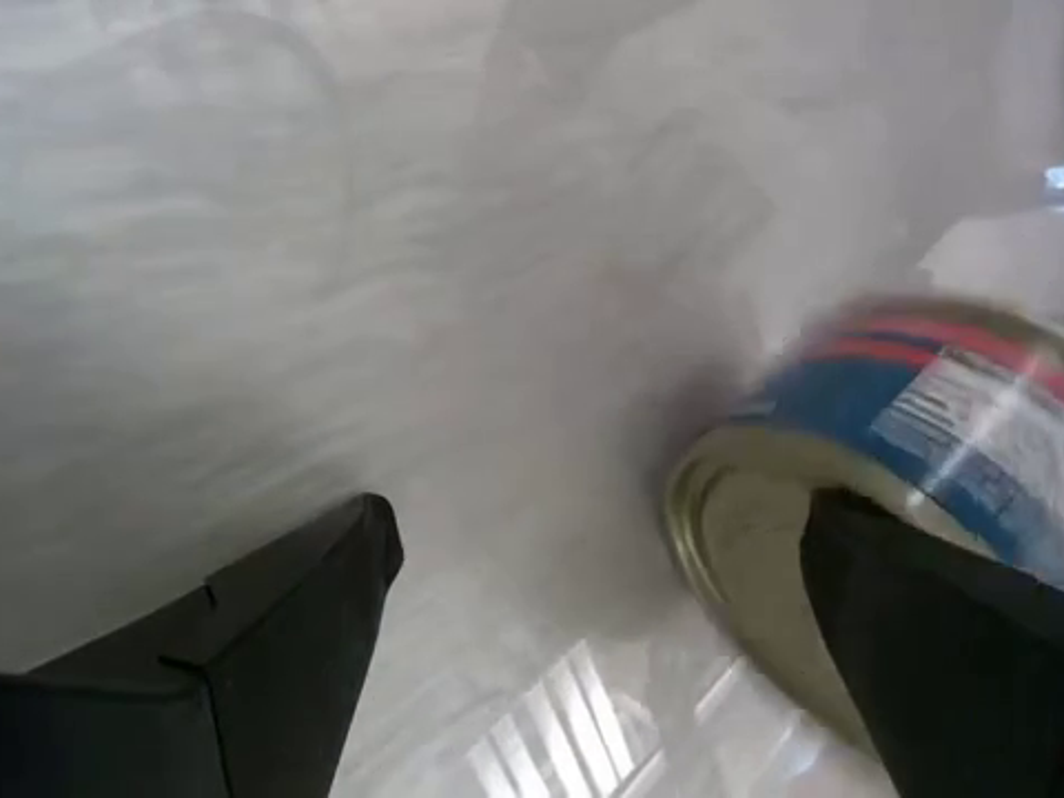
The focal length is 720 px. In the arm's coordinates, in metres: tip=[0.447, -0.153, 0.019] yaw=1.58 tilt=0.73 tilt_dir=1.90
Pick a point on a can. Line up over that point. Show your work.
Can: pixel (943, 406)
Going straight down, the gripper lands at: (531, 513)
Gap right in the picture: about 0.035 m
Gap up in the picture: about 0.020 m
Picture right, in the arm's axes = (cos(yaw), sin(yaw)) = (cos(1.58), sin(1.58)) = (-0.009, 1.000)
Picture up, in the arm's axes = (-sin(yaw), cos(yaw)) = (-1.000, -0.009)
Move = gap right * picture right + gap up * picture up = 0.035 * (-0.009, 1.000) + 0.020 * (-1.000, -0.009) = (-0.020, 0.035) m
Target = tip + move = (0.447, -0.153) + (-0.020, 0.035) = (0.427, -0.118) m
Length of the move = sqrt((-0.020)^2 + 0.035^2) = 0.040 m
Already lined up (within 0.02 m)? 0.040 >= 0.02, so no
